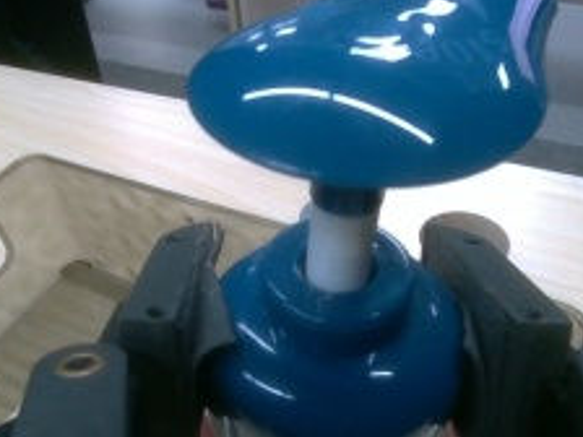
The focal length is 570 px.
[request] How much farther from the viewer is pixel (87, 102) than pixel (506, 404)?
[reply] ~40.2 centimetres.
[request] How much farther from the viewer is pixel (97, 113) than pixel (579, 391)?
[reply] ~39.6 centimetres.
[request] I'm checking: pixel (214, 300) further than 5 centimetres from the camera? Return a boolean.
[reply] True
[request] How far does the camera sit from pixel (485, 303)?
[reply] ~8.0 centimetres.
